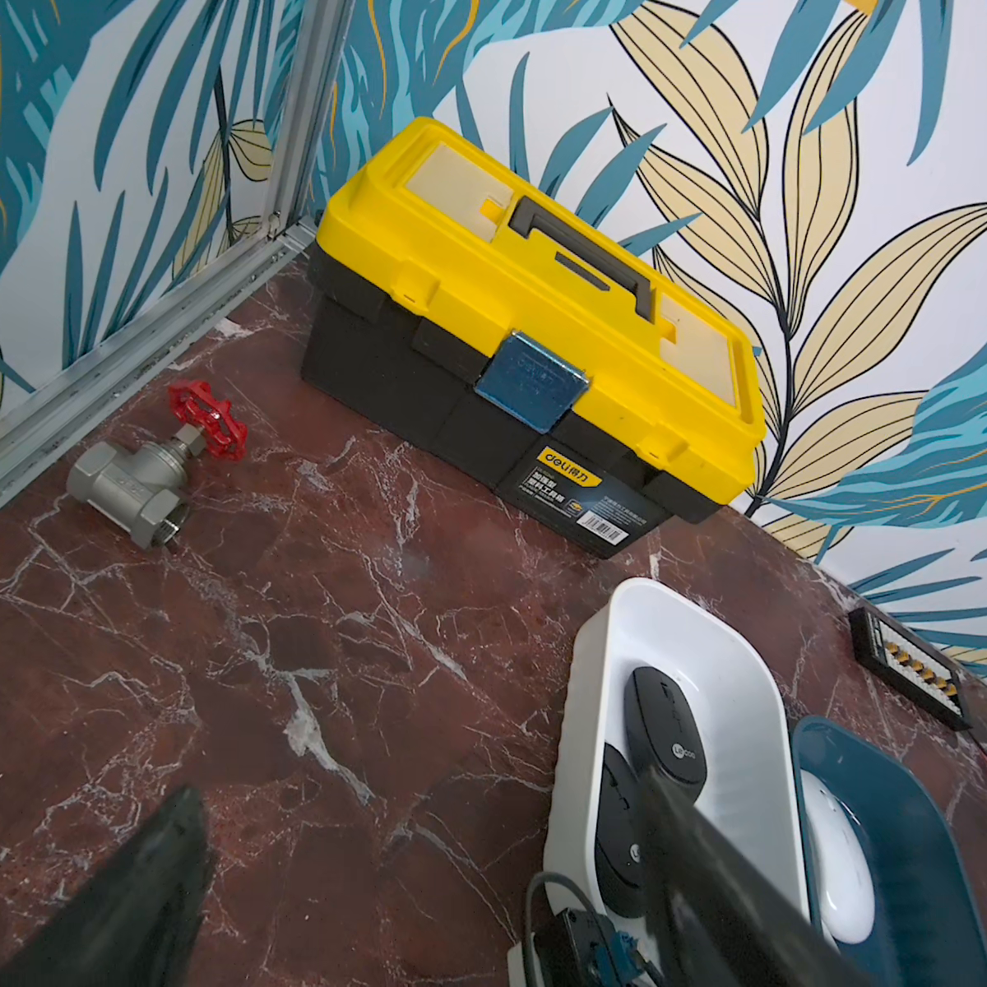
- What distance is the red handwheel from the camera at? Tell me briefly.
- Looks like 38.1 centimeters.
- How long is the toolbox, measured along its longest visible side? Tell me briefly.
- 34.4 centimeters end to end.
